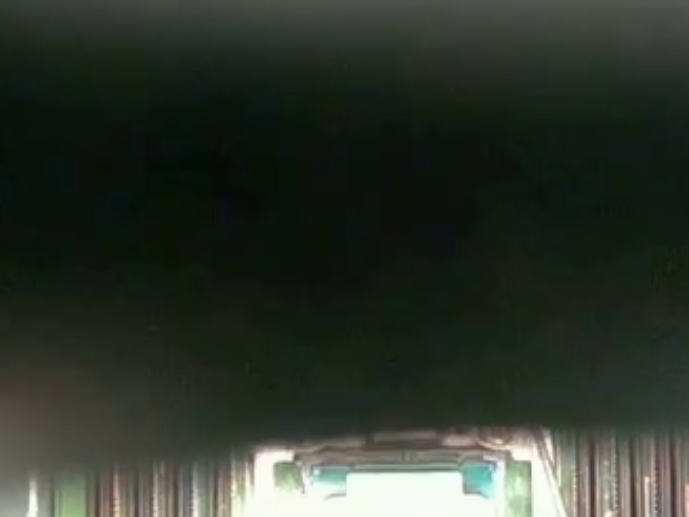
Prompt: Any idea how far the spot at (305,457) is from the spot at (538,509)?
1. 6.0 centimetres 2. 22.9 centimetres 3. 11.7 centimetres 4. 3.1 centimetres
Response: 1.

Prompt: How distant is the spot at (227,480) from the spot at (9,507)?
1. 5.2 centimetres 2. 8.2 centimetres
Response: 1.

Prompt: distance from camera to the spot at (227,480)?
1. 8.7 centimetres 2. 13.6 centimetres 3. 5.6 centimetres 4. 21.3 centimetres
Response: 4.

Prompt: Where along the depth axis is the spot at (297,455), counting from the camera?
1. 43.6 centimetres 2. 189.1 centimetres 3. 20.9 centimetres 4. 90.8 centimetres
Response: 3.

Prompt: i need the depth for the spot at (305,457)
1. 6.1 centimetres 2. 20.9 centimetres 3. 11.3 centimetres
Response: 2.

